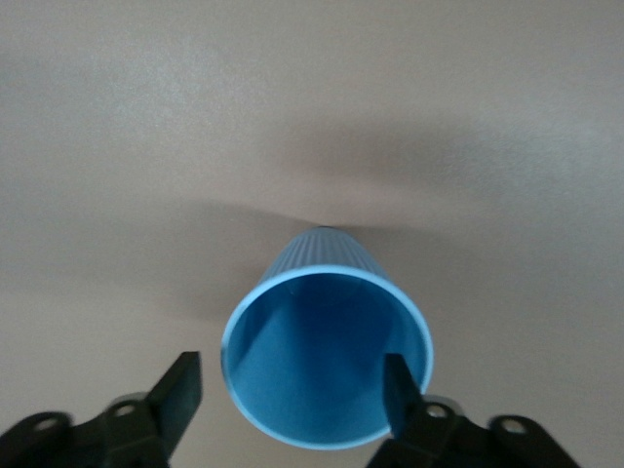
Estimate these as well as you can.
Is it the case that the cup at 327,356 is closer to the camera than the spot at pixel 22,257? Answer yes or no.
Yes
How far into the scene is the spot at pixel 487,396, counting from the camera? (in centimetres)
The spot at pixel 487,396 is at a depth of 27.1 centimetres.
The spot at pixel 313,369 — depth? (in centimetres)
In this image, the depth of the spot at pixel 313,369 is roughly 18.9 centimetres.
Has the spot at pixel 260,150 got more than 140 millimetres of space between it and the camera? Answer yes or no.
Yes
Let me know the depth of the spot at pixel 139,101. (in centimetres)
Seen from the camera, the spot at pixel 139,101 lies at a depth of 21.1 centimetres.
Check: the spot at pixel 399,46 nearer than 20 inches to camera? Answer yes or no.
Yes
